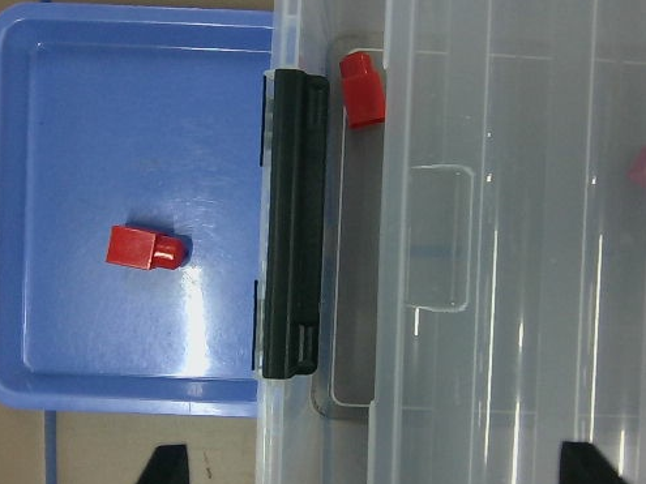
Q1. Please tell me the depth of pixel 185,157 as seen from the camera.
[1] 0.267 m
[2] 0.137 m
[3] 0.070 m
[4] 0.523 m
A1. [4]

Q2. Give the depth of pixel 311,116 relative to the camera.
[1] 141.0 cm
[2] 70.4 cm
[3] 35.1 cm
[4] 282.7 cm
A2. [3]

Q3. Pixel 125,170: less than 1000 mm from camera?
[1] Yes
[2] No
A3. [1]

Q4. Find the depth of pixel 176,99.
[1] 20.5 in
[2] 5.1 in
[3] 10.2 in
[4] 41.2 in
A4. [1]

